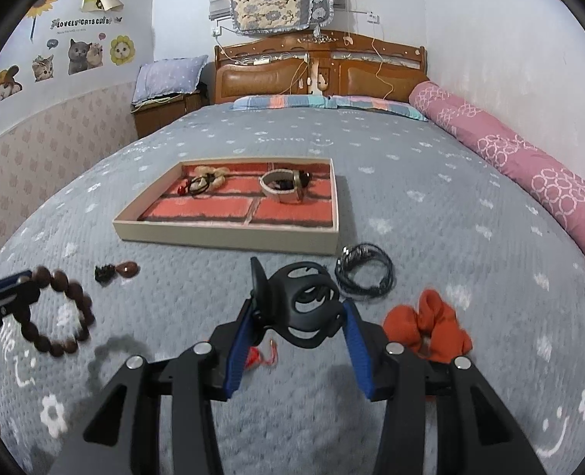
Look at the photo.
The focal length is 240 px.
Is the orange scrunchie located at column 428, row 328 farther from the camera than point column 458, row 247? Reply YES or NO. NO.
